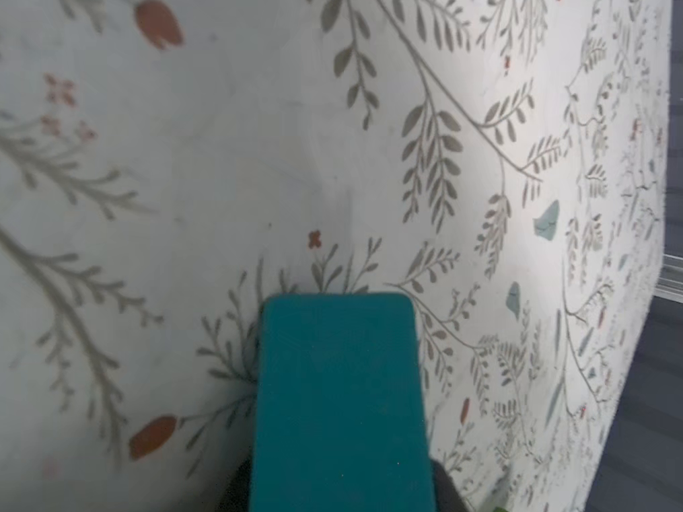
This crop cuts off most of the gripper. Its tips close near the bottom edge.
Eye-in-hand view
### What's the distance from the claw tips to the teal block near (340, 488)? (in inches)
I'd put it at 1.0in.

